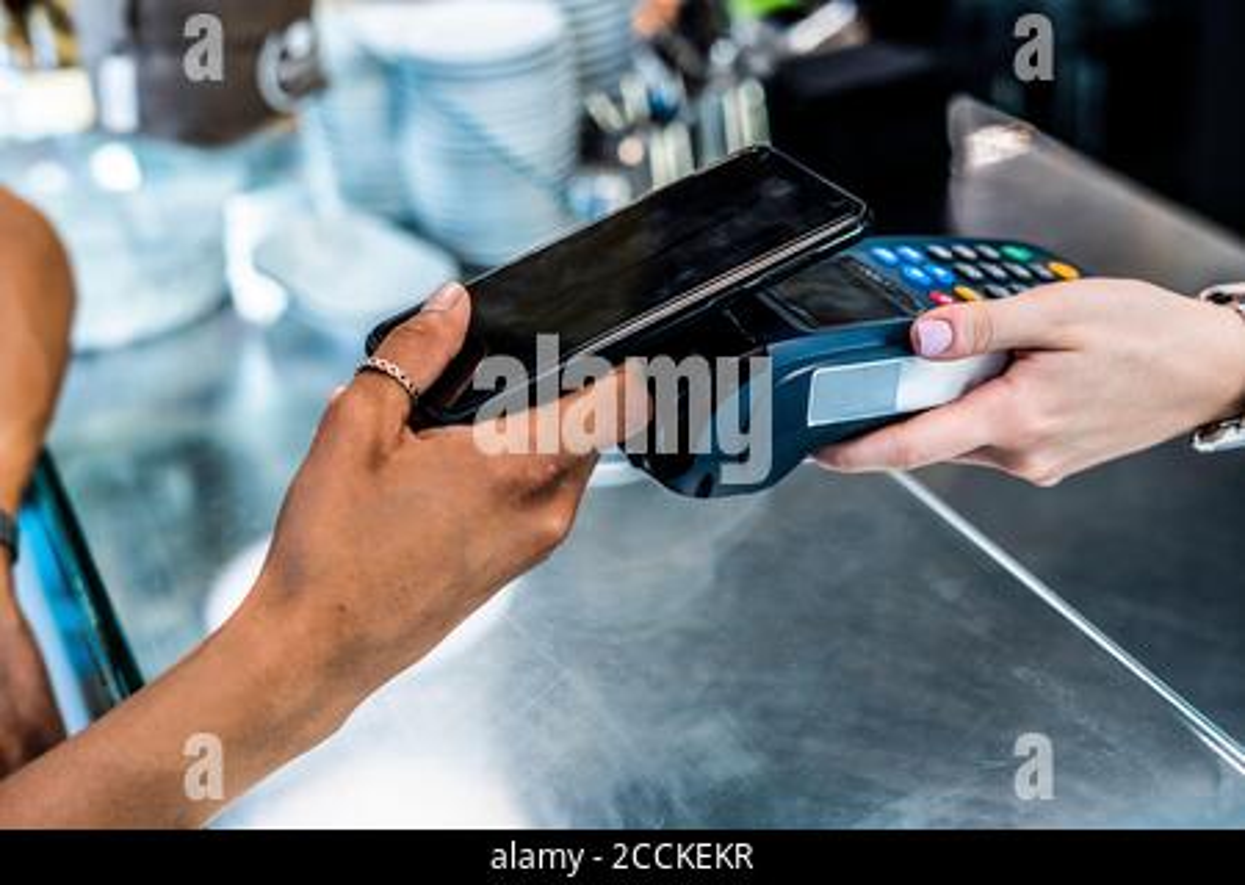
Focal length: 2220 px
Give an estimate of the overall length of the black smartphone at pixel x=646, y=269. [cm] 13.5 cm
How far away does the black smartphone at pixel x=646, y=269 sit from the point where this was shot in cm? 60.5 cm
